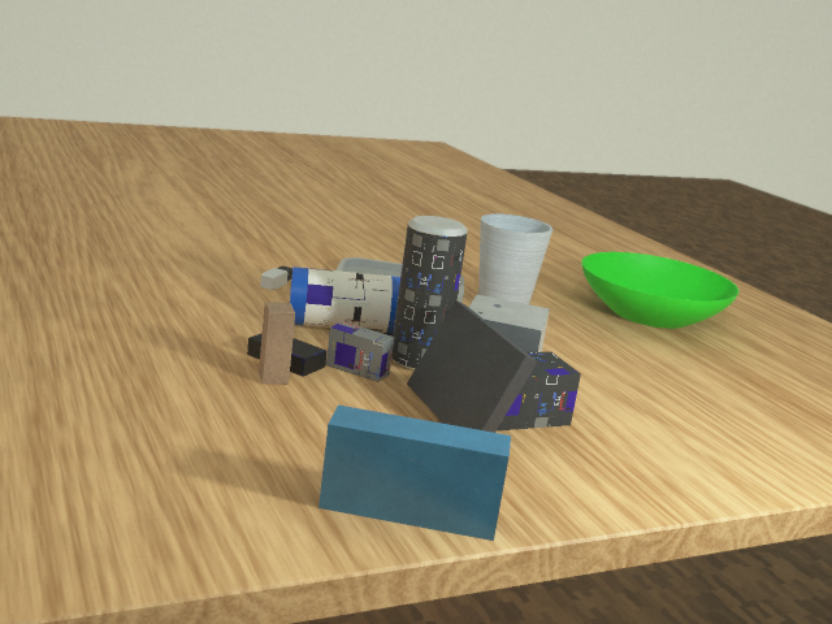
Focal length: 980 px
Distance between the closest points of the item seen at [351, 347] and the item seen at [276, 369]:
4.4 cm
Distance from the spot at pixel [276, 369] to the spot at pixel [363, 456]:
20.8 cm
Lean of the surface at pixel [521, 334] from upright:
1°
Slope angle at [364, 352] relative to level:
90°
